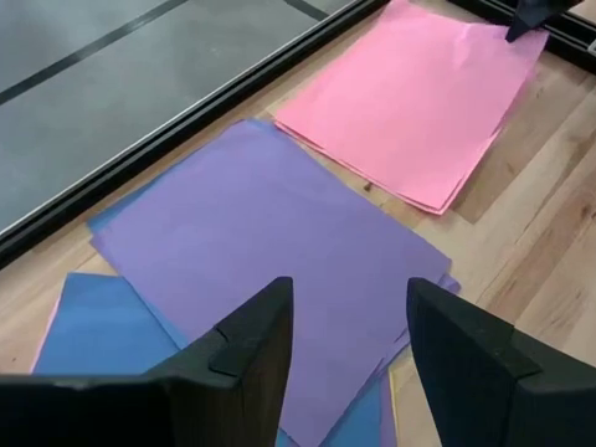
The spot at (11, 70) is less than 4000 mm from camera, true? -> Yes.
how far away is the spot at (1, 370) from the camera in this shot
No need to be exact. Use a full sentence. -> Looking through the camera, the spot at (1, 370) is about 368 mm away.
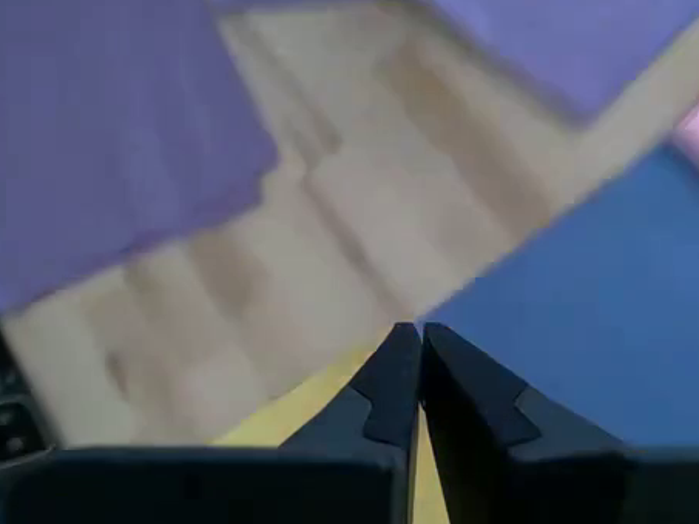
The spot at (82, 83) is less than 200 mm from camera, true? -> No.
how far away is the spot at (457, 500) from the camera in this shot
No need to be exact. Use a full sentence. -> Looking through the camera, the spot at (457, 500) is about 78 mm away.
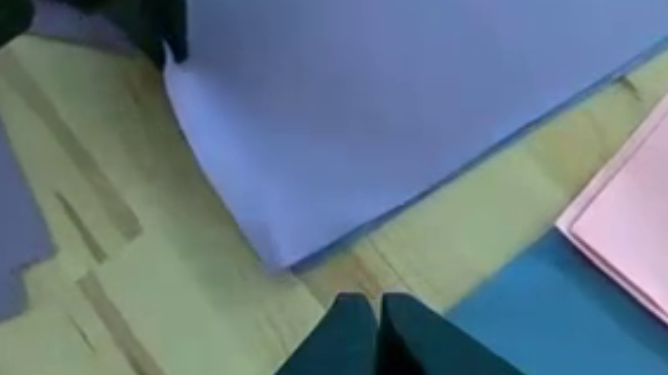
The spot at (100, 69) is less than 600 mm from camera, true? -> Yes.
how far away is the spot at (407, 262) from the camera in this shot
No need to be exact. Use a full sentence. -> Looking through the camera, the spot at (407, 262) is about 374 mm away.
